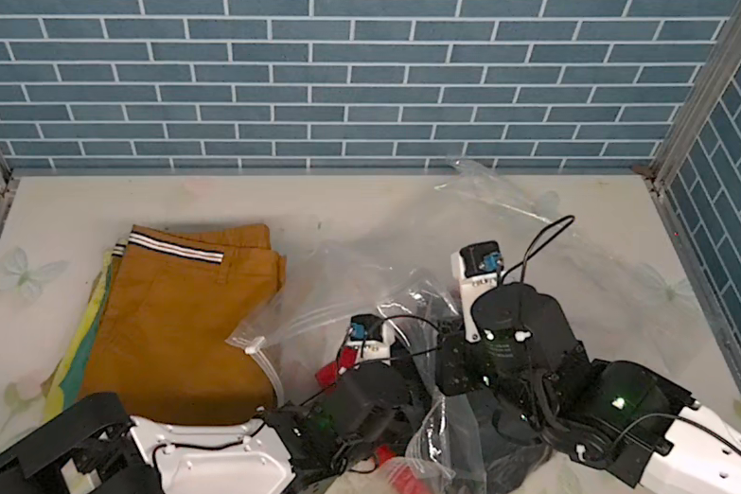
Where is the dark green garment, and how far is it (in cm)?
(70, 396), 87.4 cm
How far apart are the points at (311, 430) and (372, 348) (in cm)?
13.9
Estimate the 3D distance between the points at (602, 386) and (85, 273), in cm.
78.7
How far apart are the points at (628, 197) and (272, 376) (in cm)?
77.1
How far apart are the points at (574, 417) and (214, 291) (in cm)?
51.8
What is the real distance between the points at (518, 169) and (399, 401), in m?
0.74
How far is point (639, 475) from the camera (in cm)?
51.6
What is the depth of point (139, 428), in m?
0.51
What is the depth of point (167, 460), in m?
0.51
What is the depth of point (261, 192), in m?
1.21
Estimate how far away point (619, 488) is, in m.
0.89
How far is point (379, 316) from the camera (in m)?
0.79
